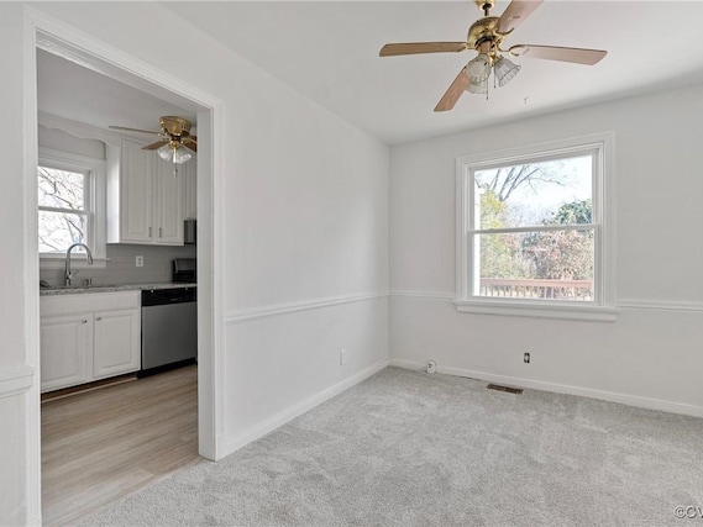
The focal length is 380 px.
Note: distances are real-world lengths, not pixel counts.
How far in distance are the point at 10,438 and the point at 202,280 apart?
1.06m

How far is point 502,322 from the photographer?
11.5ft

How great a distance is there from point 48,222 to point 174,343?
65.5 inches

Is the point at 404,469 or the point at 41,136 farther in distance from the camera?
the point at 41,136

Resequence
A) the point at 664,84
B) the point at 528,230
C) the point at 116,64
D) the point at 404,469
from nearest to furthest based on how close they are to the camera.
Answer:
the point at 116,64 → the point at 404,469 → the point at 664,84 → the point at 528,230

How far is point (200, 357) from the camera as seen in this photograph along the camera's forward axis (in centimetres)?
226

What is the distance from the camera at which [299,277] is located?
2878 millimetres

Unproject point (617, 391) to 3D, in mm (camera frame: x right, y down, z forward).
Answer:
(2143, 1036, 3024)

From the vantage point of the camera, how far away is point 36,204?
1493mm

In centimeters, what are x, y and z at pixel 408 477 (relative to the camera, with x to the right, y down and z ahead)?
(31, 114, 202)

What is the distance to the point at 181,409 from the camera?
300cm

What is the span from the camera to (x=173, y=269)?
469cm

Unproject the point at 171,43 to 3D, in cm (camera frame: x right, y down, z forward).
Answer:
(-94, -114, 197)

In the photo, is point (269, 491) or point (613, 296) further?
point (613, 296)

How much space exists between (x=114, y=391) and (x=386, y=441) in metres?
2.53

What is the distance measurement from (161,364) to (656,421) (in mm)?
4355

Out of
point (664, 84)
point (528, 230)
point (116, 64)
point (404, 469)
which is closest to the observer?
point (116, 64)

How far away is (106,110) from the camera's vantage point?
3.19 m

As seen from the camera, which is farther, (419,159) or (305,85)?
(419,159)

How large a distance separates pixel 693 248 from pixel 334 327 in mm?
2783

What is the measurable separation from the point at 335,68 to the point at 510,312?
2531 mm

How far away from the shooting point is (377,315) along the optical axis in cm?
396

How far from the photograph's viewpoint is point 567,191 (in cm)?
327
